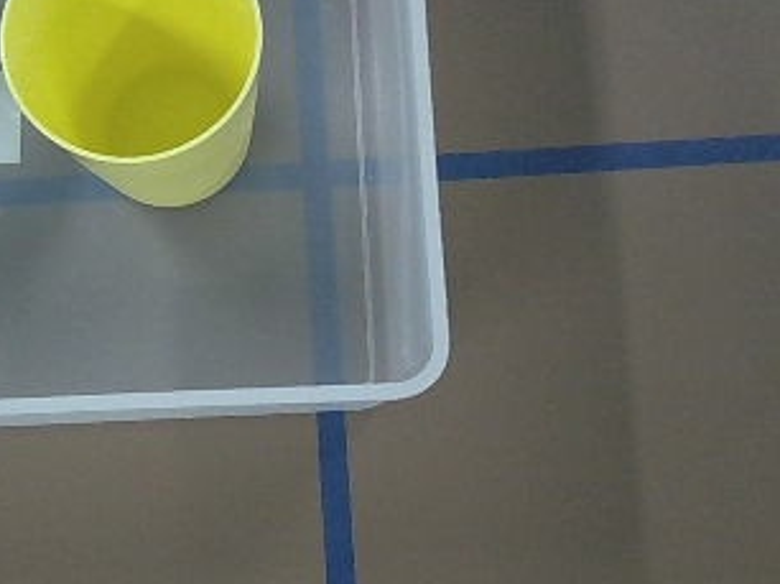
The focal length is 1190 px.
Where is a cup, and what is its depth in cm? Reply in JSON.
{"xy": [136, 16], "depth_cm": 39.7}
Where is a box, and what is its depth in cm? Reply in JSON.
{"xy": [11, 297], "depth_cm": 42.1}
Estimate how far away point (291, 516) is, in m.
0.41
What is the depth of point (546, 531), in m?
0.41
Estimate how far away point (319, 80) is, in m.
0.43
